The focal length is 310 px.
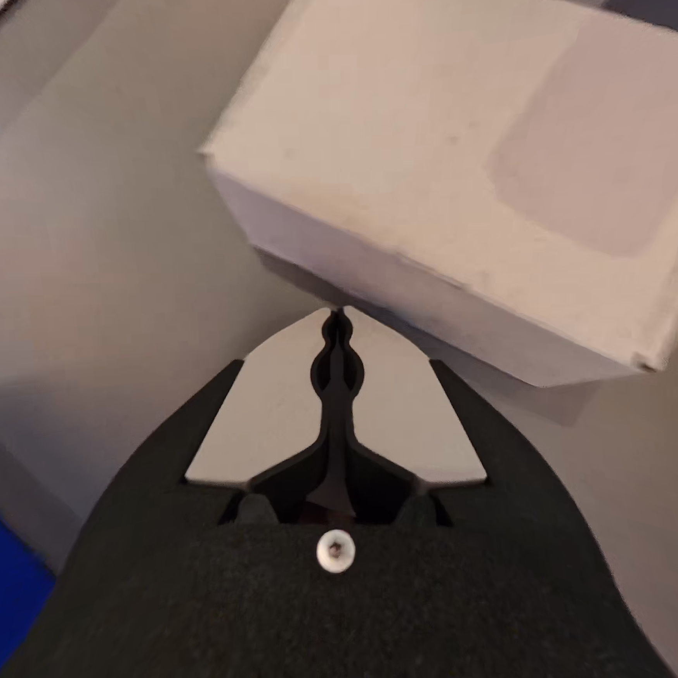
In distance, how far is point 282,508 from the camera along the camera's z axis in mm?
73

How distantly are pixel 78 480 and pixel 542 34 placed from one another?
0.260 meters

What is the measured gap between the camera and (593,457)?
0.432ft

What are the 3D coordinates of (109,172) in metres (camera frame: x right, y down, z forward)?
(-0.128, -0.093, 0.174)

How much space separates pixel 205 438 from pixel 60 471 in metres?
0.142

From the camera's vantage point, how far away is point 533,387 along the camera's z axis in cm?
13.8

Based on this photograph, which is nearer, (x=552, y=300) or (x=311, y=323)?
(x=552, y=300)

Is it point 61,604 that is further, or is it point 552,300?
point 552,300

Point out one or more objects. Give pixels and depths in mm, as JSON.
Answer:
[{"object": "table", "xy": [89, 243], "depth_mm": 170}, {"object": "closed mailer box", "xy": [432, 155], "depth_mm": 98}]

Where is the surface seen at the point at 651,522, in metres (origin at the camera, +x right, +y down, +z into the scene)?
(0.126, 0.074, 0.126)

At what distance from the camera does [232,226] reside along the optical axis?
0.162 meters

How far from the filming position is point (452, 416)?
77 millimetres

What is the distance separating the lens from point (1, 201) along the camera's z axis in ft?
0.586

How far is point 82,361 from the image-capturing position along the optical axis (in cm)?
16.2

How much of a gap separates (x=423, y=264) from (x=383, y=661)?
85mm

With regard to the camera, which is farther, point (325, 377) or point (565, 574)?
point (325, 377)

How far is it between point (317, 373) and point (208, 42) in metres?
0.211

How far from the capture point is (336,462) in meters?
0.143
